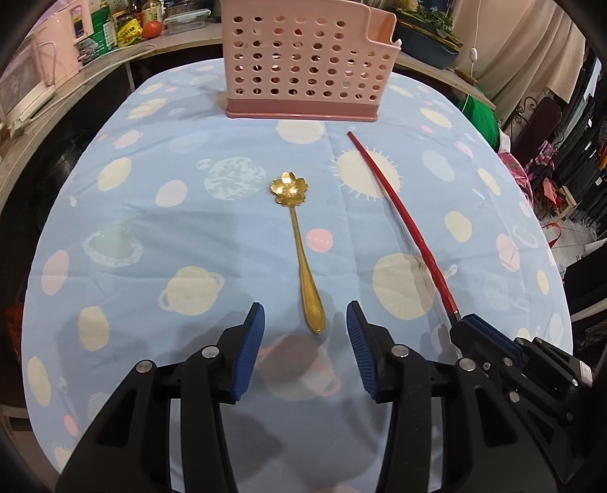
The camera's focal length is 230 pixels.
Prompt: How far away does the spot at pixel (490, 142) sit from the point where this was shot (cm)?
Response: 67.2 cm.

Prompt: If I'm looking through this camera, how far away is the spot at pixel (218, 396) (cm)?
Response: 6.3 cm.

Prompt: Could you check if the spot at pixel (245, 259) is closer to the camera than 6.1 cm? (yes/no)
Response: No.

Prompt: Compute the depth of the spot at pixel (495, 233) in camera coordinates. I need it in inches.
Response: 7.5 in.

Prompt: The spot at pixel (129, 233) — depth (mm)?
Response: 146 mm.

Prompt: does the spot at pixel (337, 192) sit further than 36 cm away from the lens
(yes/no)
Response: No.

